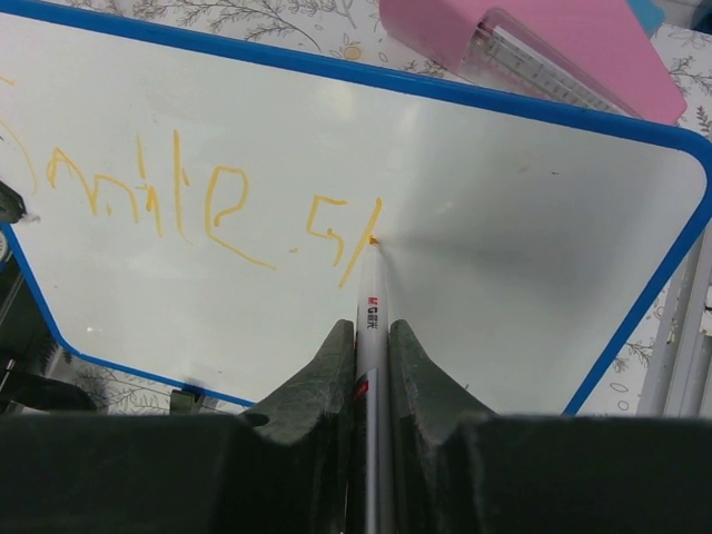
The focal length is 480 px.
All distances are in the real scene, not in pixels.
Input: How far is the spot at column 630, row 433 located from the spot at column 595, row 92?
Output: 31.0 cm
Input: What depth would a depth sensor at the camera report for the spot at column 630, row 433?
Output: 3.2 cm
Input: Distance of the spot at column 100, row 39 from the lens?
Output: 17.1 cm
Input: Given the spot at column 595, row 92 and the spot at column 683, row 201, return the one closer to the camera.
Output: the spot at column 683, row 201
